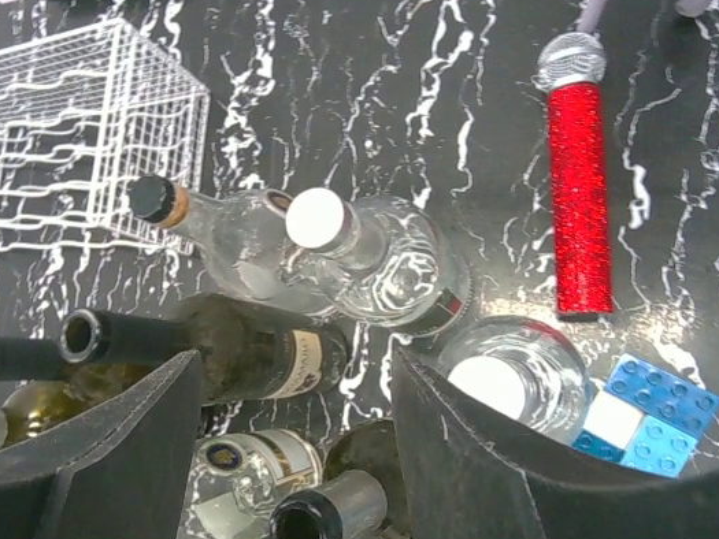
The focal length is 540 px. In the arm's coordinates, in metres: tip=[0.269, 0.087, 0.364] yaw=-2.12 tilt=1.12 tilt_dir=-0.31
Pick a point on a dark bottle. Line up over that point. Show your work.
Dark bottle: at (359, 508)
Where the gripper would land: (477, 387)
Offset right in the picture ≈ -0.017 m
Offset up in the picture ≈ -0.056 m
Picture right, in the arm's axes = (cos(yaw), sin(yaw)) = (cos(-2.12), sin(-2.12)) = (-0.522, -0.853)
Picture up, in the arm's axes = (-sin(yaw), cos(yaw)) = (0.853, -0.522)
Move = offset right × picture right + offset up × picture up = -0.017 × (-0.522, -0.853) + (-0.056) × (0.853, -0.522) = (-0.039, 0.044) m
Goal = tip + move = (0.269, 0.087) + (-0.039, 0.044) = (0.230, 0.131) m
Distance to move = √((-0.039)² + 0.044²) = 0.059 m
Lined up before the move (within 0.02 m)? 0.059 ≥ 0.02, so no
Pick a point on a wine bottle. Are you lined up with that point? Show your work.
Wine bottle: at (240, 476)
Where the gripper would land: (477, 387)
Offset right in the picture ≈ -0.151 m
Offset up in the picture ≈ -0.065 m
Picture right, in the arm's axes = (cos(yaw), sin(yaw)) = (cos(-2.12), sin(-2.12)) = (-0.522, -0.853)
Picture up, in the arm's axes = (-sin(yaw), cos(yaw)) = (0.853, -0.522)
Move = offset right × picture right + offset up × picture up = -0.151 × (-0.522, -0.853) + (-0.065) × (0.853, -0.522) = (0.023, 0.163) m
Goal = tip + move = (0.269, 0.087) + (0.023, 0.163) = (0.292, 0.250) m
Distance to move = √(0.023² + 0.163²) = 0.165 m
Lined up (within 0.02 m)? 0.165 ≥ 0.02, so no
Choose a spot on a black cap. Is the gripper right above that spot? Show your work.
Black cap: at (152, 193)
Where the gripper would land: (477, 387)
Offset right in the picture ≈ -0.139 m
Offset up in the picture ≈ 0.107 m
Picture right, in the arm's axes = (cos(yaw), sin(yaw)) = (cos(-2.12), sin(-2.12)) = (-0.522, -0.853)
Picture up, in the arm's axes = (-sin(yaw), cos(yaw)) = (0.853, -0.522)
Move = offset right × picture right + offset up × picture up = -0.139 × (-0.522, -0.853) + 0.107 × (0.853, -0.522) = (0.164, 0.063) m
Goal = tip + move = (0.269, 0.087) + (0.164, 0.063) = (0.433, 0.150) m
Distance to move = √(0.164² + 0.063²) = 0.176 m
Lined up (within 0.02 m)? 0.176 ≥ 0.02, so no
